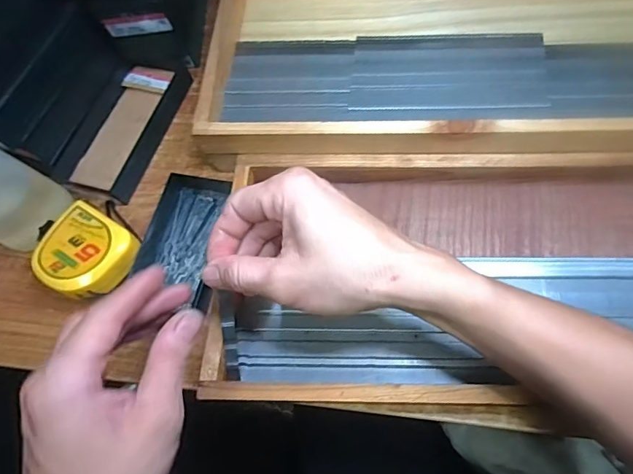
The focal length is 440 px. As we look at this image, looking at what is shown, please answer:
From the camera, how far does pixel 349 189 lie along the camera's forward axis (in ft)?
1.277

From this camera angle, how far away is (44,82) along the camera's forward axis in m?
0.405

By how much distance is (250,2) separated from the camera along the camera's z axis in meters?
0.449

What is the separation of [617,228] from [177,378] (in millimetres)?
352

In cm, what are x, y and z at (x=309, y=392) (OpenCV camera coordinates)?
(-0.3, 10.8, 30.5)

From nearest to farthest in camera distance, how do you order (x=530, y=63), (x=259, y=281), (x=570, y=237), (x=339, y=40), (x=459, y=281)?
(x=459, y=281)
(x=259, y=281)
(x=570, y=237)
(x=530, y=63)
(x=339, y=40)

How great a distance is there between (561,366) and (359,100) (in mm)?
271

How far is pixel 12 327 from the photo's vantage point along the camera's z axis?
401 millimetres

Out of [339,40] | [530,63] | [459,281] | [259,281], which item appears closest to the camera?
[459,281]

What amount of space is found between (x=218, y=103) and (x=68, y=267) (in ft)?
0.582

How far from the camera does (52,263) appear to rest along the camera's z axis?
377 millimetres

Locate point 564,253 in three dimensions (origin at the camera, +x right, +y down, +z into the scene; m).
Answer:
(0.207, 0.013, 0.335)

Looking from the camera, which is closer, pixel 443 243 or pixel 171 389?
pixel 171 389

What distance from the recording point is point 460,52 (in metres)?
0.397

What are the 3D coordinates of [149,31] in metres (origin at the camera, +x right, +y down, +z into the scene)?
(-0.140, -0.179, 0.414)

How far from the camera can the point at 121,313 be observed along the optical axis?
27.0 cm

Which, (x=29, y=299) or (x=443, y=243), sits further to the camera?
(x=29, y=299)

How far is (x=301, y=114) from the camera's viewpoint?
1.267 feet

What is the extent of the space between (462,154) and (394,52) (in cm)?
12.5

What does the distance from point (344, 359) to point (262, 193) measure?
0.150m

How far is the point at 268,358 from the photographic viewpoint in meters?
0.347

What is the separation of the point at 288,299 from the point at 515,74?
0.293 metres

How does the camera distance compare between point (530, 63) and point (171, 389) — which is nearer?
point (171, 389)
